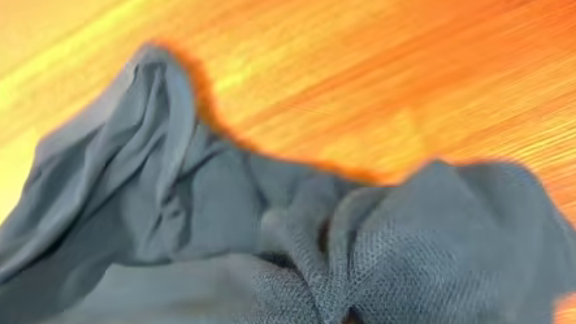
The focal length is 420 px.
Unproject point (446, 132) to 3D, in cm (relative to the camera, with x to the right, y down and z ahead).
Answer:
(13.7, -2.6, 35.2)

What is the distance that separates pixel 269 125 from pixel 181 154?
91mm

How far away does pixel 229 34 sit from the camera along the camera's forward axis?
0.46 metres

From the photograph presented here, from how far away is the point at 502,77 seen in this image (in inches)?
13.56

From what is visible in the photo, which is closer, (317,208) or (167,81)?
(317,208)

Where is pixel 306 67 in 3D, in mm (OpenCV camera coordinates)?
(19, -93, 417)

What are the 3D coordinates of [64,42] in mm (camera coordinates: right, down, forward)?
(-275, -148, 552)

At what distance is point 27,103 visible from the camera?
0.55m

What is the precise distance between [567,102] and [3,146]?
0.62m

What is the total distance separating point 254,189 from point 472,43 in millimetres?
237

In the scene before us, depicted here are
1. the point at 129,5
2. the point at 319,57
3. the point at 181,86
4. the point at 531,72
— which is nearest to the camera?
the point at 531,72

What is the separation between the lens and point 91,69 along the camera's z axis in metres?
0.52

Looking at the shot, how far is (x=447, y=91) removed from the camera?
1.180 ft

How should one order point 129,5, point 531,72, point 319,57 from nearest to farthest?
1. point 531,72
2. point 319,57
3. point 129,5

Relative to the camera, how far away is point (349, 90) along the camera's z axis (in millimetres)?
395

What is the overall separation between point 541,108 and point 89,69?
0.49 meters

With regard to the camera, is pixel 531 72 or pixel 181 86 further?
pixel 181 86

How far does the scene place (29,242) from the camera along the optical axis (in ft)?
1.51

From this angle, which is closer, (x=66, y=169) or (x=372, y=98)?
(x=372, y=98)

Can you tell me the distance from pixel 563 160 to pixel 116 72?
46.9cm

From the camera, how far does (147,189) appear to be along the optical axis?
43.7cm

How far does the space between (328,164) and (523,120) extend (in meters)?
0.17

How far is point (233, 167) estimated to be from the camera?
41.3 cm
